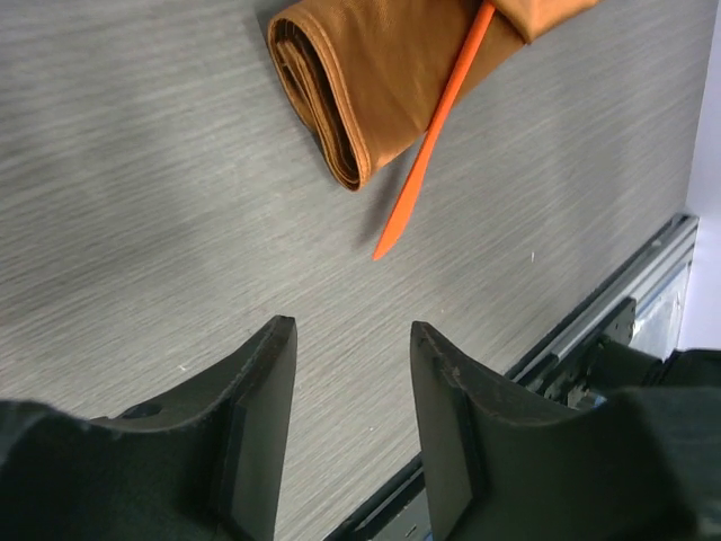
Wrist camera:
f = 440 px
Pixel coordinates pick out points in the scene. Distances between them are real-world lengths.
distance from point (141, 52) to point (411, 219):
162 millimetres.
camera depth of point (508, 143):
308 millimetres.
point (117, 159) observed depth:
163 millimetres.
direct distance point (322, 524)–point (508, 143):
288 millimetres.
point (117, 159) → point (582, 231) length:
392 millimetres.
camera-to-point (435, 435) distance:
98 millimetres.
